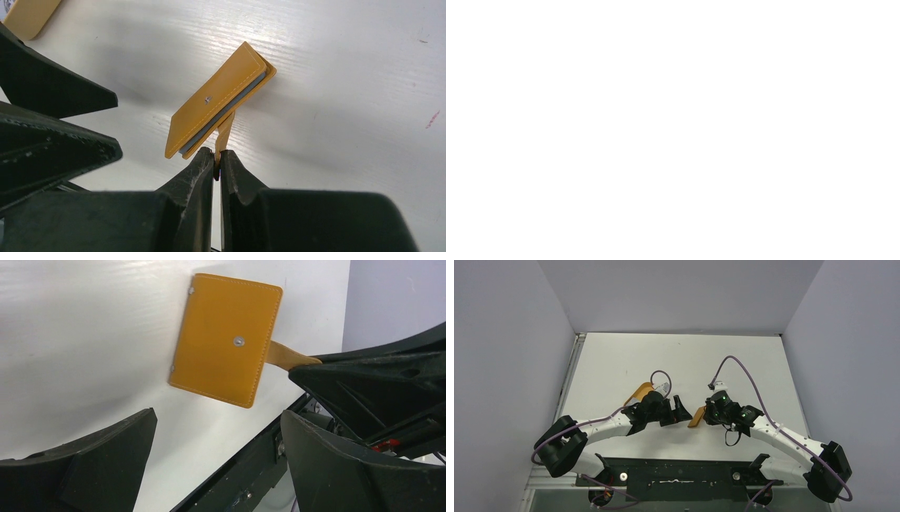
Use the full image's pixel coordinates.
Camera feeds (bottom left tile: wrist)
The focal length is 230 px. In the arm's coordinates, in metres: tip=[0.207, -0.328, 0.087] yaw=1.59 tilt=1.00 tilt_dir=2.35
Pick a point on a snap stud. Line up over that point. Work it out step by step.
Snap stud: pixel (239, 341)
Going straight down, the gripper lands at: (152, 391)
Error right in the image ≈ 0.051 m
Error up in the image ≈ 0.044 m
Image right, in the arm's axes = (cos(yaw), sin(yaw)) = (cos(1.59), sin(1.59)) = (-0.019, 1.000)
Image up, in the arm's axes = (-sin(yaw), cos(yaw)) = (-1.000, -0.019)
Move = error right × image right + error up × image up = 0.051 × (-0.019, 1.000) + 0.044 × (-1.000, -0.019) = (-0.045, 0.050) m
Target = tip + move = (0.207, -0.328) + (-0.045, 0.050) = (0.162, -0.278) m
Distance to move = √((-0.045)² + 0.050²) = 0.067 m
Lined up before moving (within 0.02 m)? 0.067 ≥ 0.02, so no
